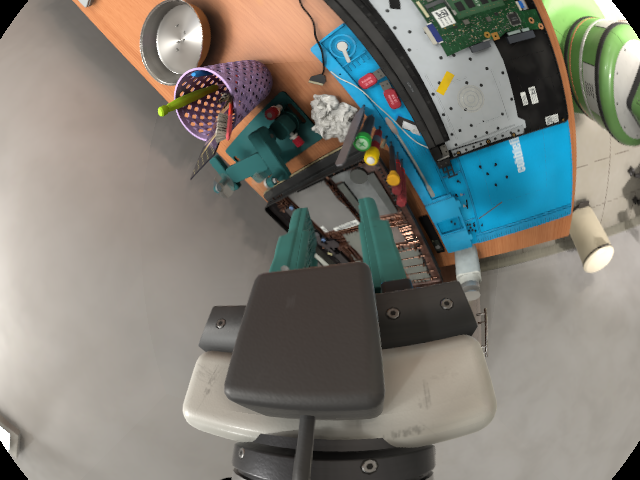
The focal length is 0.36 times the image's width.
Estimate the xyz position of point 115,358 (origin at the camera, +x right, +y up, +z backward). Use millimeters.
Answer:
(-371, -215, -252)

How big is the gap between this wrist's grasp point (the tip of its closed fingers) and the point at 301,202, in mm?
251

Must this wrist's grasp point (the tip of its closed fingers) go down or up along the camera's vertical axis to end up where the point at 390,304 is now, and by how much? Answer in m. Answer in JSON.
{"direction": "down", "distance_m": 0.035}

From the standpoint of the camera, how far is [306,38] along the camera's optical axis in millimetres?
208

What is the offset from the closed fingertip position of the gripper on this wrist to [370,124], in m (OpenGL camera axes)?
(0.048, 0.122, -0.084)

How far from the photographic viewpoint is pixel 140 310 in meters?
0.320

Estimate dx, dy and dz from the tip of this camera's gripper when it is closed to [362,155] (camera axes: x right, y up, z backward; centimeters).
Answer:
(4.8, 10.3, -14.1)

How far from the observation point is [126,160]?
33.9cm

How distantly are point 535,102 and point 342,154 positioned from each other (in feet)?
0.908

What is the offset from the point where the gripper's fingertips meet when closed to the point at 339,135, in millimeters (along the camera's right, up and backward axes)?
(16, 131, -136)

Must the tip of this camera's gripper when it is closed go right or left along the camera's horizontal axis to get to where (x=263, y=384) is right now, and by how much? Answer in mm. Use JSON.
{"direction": "left", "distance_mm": 22}

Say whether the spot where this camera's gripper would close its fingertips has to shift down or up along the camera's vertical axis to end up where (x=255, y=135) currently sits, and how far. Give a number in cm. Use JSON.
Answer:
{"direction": "up", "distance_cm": 12.4}

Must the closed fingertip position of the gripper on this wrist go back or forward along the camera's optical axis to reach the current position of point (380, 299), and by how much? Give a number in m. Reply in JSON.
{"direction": "back", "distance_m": 0.087}

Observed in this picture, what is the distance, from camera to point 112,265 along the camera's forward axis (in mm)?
295

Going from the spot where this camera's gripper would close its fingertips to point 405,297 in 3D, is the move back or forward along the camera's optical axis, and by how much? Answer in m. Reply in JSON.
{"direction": "back", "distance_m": 0.089}

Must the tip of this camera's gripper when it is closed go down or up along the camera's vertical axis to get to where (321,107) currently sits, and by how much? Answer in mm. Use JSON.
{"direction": "up", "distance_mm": 158}

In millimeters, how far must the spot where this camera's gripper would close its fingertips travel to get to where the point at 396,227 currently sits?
252

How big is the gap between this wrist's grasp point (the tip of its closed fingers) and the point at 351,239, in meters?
0.285

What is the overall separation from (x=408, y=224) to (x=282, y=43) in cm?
33.7

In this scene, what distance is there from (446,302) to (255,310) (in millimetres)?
56
